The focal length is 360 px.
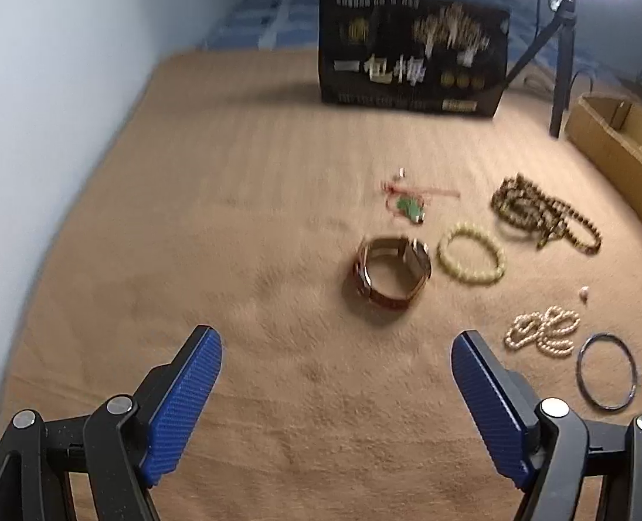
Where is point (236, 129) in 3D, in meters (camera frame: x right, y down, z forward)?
(-0.100, -0.153, 0.396)

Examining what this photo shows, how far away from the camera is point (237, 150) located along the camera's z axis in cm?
37.1

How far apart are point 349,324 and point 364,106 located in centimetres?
29.2

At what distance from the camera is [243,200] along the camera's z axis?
1.073 feet

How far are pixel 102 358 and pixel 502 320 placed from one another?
0.310 m

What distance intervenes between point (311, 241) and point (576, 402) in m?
0.252

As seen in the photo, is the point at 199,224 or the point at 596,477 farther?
the point at 199,224

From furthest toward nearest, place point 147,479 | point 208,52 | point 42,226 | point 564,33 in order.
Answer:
1. point 208,52
2. point 564,33
3. point 42,226
4. point 147,479

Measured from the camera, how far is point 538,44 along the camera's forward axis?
377 millimetres

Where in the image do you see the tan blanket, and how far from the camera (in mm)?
(273,454), 205 mm

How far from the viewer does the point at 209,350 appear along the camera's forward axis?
0.351 feet

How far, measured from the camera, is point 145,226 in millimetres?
310

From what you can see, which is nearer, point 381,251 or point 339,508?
point 339,508

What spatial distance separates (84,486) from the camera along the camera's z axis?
17.7 cm

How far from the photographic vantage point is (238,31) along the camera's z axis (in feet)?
2.171

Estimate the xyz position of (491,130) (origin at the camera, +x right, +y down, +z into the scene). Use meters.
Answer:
(0.213, -0.160, 0.396)

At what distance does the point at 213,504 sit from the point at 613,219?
1.503 feet

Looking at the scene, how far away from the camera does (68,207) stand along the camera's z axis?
0.334 metres
